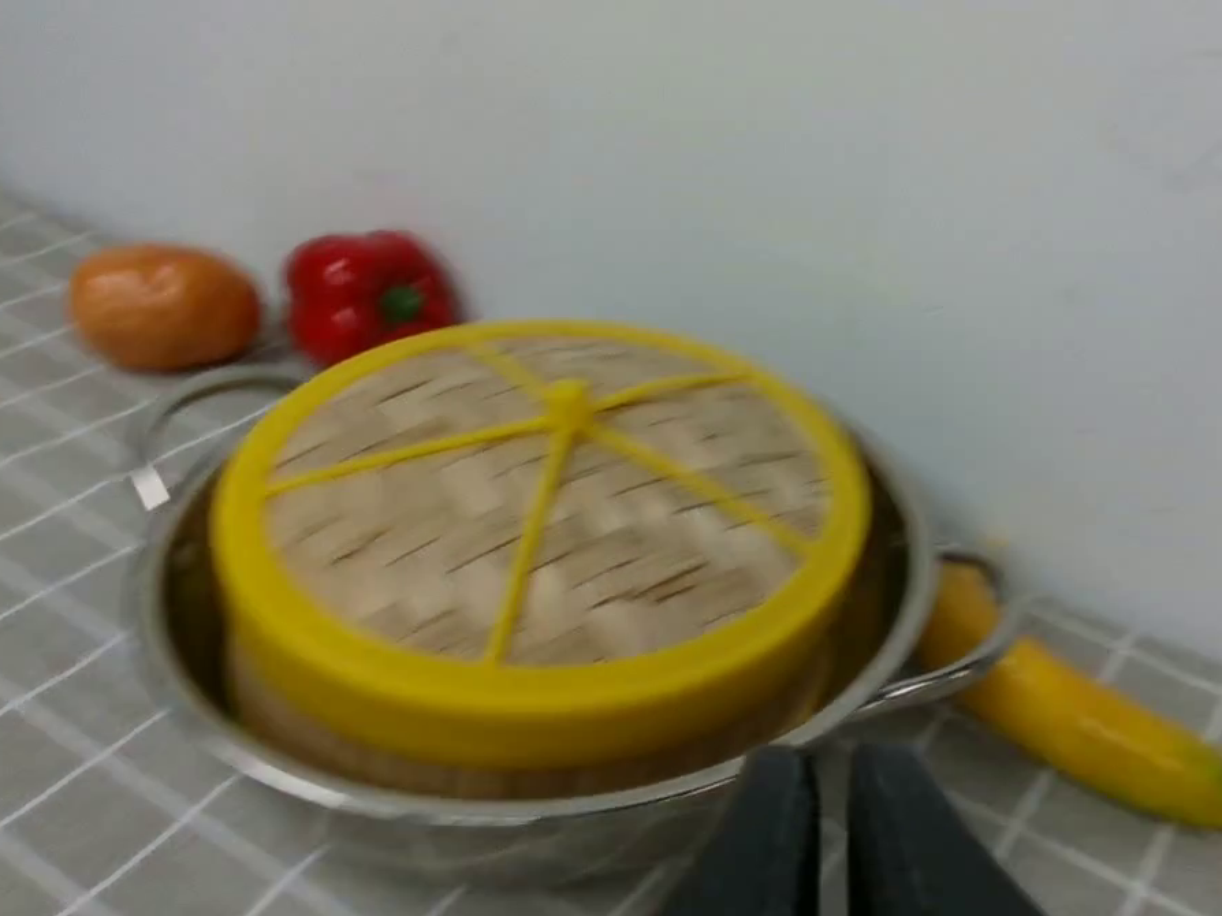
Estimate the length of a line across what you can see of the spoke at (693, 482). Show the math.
True size ≈ 8.7 cm
Edge pixels: (590, 424), (808, 547)
Size in pixels = √((808 − 590)² + (547 − 424)²) = 250 px
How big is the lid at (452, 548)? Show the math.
True size ≈ 21.4 cm
Edge pixels: (216, 561), (866, 527)
Size in pixels = √((866 − 216)² + (561 − 527)²) = 651 px
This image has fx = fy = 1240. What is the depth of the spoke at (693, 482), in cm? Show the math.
Distance = focal length × true size ÷ size in pixels = 1240 × 8.7 ÷ 250 = 43.2 cm
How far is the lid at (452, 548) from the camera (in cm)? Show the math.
Distance = focal length × true size ÷ size in pixels = 1240 × 21.4 ÷ 651 = 40.8 cm
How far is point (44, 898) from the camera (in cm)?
39.1
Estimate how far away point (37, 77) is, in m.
0.749
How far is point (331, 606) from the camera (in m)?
0.379
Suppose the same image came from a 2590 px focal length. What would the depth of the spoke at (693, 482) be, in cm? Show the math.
Distance = focal length × true size ÷ size in pixels = 2590 × 8.7 ÷ 250 = 90.1 cm
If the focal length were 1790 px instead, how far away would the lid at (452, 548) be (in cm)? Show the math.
Distance = focal length × true size ÷ size in pixels = 1790 × 21.4 ÷ 651 = 58.8 cm
